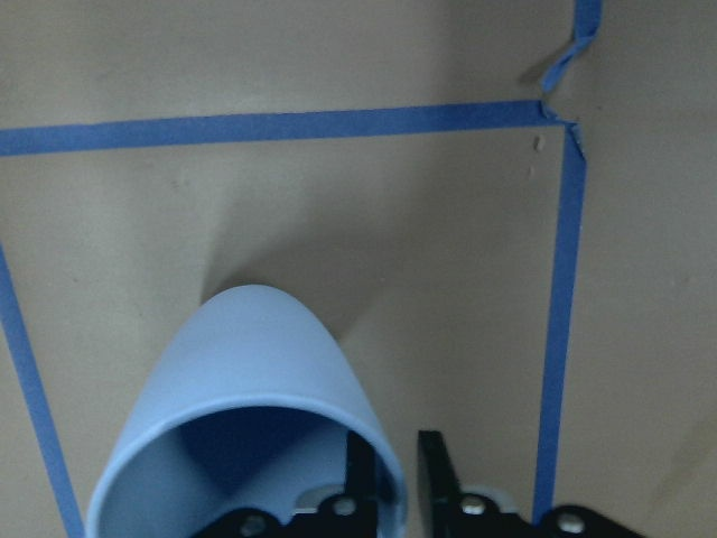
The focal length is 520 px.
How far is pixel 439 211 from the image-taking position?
0.695 feet

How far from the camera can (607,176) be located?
208mm

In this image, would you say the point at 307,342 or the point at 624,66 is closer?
the point at 307,342

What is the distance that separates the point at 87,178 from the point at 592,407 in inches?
9.58

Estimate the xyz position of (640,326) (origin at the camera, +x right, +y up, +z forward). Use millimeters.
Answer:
(124, -26, 232)

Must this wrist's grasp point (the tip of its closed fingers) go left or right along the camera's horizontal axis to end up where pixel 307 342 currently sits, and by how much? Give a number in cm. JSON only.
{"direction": "left", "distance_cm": 2.9}

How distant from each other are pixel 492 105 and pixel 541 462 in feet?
0.567

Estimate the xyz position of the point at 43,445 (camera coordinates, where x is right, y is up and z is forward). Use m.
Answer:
(-0.153, -0.085, 0.247)

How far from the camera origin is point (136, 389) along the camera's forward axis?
0.238 meters

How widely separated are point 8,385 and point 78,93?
0.138 meters

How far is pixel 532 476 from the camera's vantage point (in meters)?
0.259

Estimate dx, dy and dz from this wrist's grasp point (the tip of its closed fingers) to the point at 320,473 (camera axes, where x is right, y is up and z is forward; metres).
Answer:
(-0.027, -0.014, 0.024)

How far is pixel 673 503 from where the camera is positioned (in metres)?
0.267

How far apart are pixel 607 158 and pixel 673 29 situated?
0.165 ft

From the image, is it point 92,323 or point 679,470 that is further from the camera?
point 679,470

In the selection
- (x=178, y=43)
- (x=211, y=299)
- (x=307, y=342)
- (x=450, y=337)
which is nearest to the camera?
(x=307, y=342)

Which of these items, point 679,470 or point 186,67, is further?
point 679,470

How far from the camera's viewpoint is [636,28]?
0.623ft

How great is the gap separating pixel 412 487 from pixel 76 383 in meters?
0.167

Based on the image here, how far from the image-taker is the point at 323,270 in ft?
0.720

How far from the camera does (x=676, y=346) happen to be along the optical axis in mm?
235

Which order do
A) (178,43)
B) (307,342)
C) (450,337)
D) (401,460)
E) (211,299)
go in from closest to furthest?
1. (307,342)
2. (178,43)
3. (211,299)
4. (450,337)
5. (401,460)

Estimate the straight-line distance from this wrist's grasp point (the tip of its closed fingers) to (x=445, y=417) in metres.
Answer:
0.091

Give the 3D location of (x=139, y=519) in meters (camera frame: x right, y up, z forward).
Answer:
(-0.065, -0.073, 0.149)

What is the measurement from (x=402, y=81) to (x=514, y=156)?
5.3cm

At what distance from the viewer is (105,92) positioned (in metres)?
0.194

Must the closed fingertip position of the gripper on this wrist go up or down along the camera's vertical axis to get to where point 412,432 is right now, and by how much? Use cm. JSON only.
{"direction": "down", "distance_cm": 2.0}
